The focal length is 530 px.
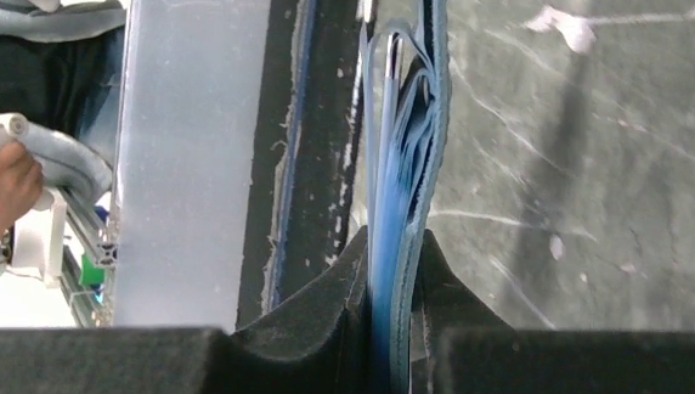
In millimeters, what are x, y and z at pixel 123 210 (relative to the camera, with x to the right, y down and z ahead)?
(-282, 17, 714)

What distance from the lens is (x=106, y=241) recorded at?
0.746 metres

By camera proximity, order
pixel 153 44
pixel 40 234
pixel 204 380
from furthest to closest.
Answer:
1. pixel 40 234
2. pixel 153 44
3. pixel 204 380

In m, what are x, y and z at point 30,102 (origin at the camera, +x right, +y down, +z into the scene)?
(-0.552, -0.167, 0.995)

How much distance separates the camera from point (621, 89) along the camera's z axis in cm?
17.0

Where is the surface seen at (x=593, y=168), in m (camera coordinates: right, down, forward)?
(0.088, -0.010, 0.178)

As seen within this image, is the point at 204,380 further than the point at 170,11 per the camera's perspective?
No

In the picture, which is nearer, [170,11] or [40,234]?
[170,11]

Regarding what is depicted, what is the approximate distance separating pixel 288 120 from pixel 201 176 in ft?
0.551

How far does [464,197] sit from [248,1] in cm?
27.1

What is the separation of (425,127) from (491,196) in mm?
145

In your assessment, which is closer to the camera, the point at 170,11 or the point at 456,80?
the point at 456,80

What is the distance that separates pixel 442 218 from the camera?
0.241 meters

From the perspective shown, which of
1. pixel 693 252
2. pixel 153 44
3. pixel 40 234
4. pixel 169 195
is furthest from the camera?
pixel 40 234

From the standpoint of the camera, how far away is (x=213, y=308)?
45.6 centimetres

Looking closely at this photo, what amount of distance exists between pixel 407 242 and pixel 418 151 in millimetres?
15

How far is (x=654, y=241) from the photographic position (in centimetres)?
16.0

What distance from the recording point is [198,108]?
0.498m

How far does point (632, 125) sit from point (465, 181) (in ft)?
0.256

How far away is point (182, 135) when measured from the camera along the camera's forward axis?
0.531 metres

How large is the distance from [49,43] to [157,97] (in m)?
0.542

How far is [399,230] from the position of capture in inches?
3.42

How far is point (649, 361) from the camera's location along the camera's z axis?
30 millimetres
